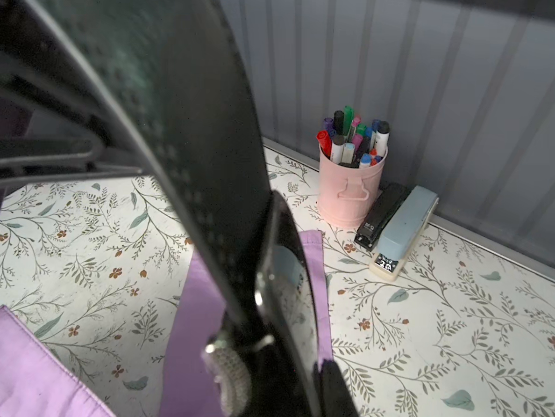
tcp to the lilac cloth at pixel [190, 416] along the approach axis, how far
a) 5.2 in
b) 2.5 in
a) 5.2 in
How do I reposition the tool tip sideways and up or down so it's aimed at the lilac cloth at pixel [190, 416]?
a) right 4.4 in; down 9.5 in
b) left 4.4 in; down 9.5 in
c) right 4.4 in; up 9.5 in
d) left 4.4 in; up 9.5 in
b) left 4.4 in; down 9.5 in
